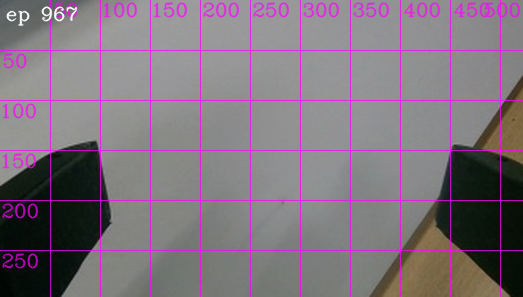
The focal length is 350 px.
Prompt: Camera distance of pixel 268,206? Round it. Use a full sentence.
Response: From the lens, pixel 268,206 is about 13 cm away.

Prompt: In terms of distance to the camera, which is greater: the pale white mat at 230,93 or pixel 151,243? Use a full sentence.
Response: Of the pair the pale white mat at 230,93 and pixel 151,243, the one farther out is the pale white mat at 230,93.

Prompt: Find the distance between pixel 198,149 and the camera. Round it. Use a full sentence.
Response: The distance between the lens and pixel 198,149 is 15 cm.

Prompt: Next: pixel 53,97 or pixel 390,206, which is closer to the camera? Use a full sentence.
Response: In this photo, of pixel 53,97 and pixel 390,206, the one closer to the camera is pixel 390,206.

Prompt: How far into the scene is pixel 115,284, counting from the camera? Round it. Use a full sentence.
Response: Relative to the camera, pixel 115,284 sits at a depth of 12 cm.

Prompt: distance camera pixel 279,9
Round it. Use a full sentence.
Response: Pixel 279,9 sits 20 cm from the camera.

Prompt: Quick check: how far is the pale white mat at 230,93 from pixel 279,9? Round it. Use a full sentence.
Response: The vector from the pale white mat at 230,93 to pixel 279,9 has a length of 7 cm.

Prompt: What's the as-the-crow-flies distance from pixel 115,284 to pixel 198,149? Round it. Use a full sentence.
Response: Going straight from pixel 115,284 to pixel 198,149 covers 6 cm.

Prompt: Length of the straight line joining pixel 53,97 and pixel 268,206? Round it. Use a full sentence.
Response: The Euclidean distance from pixel 53,97 to pixel 268,206 measures 12 cm.

